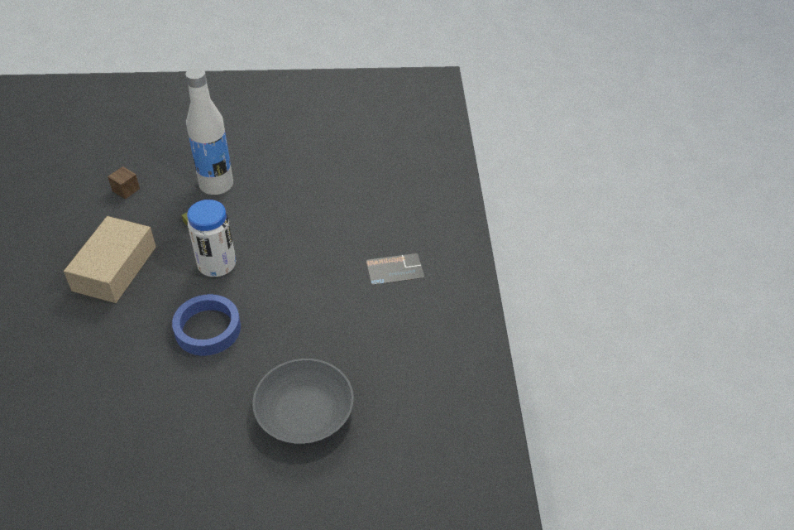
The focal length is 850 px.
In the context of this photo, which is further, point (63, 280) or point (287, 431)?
point (63, 280)

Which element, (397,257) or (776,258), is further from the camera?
(776,258)

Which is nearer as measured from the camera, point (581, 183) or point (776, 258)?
point (776, 258)

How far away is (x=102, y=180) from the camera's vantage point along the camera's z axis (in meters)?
1.50

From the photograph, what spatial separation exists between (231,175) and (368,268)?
0.32 meters

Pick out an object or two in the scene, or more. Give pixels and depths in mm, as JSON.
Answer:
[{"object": "box", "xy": [110, 259], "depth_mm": 1313}, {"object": "bowl", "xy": [303, 401], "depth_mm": 1196}]

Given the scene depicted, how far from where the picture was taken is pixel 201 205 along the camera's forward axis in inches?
50.98

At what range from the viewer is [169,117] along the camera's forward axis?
1630mm

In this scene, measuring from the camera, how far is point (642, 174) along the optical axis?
109.90 inches

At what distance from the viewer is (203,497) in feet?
3.61

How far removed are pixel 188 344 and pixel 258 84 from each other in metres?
0.67

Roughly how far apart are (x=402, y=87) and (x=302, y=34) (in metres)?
1.74

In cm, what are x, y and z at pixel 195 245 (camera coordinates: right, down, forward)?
(-31.0, -3.0, 130.7)

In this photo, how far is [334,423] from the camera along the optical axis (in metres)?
1.16

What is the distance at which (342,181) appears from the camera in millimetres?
1514

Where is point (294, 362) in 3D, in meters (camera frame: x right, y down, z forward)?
(-0.145, 0.138, 1.209)

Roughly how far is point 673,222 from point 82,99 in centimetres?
178.0

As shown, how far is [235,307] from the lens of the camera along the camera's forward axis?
1283mm
